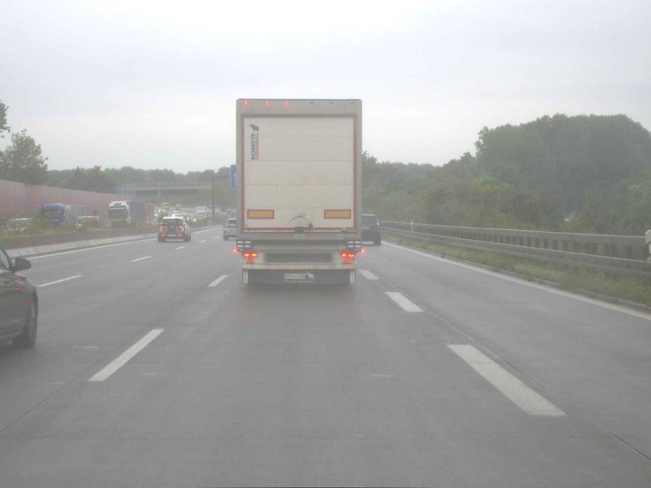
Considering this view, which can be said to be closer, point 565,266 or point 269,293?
point 269,293

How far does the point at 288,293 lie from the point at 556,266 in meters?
10.4

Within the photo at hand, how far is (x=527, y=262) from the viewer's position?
3826cm

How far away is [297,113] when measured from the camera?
27699mm

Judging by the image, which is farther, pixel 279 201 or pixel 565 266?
pixel 565 266

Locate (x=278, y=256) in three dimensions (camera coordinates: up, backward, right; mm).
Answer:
(-245, -27757, -926)

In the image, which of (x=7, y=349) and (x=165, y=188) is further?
(x=165, y=188)

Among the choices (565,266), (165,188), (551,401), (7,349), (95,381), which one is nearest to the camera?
(551,401)

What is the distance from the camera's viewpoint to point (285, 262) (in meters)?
27.8

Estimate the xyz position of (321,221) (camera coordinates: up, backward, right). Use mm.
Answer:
(438, -27801, -84)

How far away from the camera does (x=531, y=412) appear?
36.7 ft

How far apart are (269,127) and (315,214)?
6.44 ft

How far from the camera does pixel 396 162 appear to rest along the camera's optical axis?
27714mm

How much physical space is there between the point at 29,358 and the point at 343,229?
13233 mm

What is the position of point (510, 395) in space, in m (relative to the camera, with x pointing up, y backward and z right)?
(-1.31, -12.16, 1.61)

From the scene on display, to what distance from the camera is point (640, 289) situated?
24.9 metres

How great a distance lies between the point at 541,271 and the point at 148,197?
11.8m

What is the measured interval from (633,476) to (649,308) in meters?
15.4

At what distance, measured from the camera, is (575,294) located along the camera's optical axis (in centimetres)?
2794

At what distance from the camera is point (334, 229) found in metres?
27.8

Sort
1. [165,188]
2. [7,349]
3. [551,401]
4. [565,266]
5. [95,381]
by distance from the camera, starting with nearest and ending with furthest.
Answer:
[551,401]
[95,381]
[7,349]
[165,188]
[565,266]

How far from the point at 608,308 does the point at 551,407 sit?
12.7 metres

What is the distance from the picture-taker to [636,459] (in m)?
9.08
